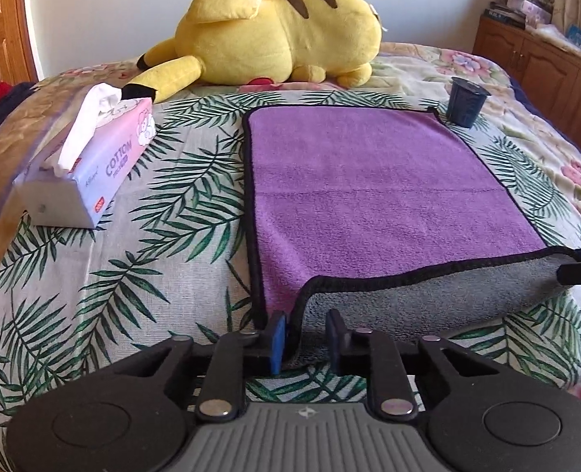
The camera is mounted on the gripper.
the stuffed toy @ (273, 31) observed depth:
0.44m
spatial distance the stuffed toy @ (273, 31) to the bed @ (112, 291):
0.47m
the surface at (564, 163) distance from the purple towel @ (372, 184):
0.51m
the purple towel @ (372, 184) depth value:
0.27m
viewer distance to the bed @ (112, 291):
0.18m
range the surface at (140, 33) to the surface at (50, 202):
1.46m
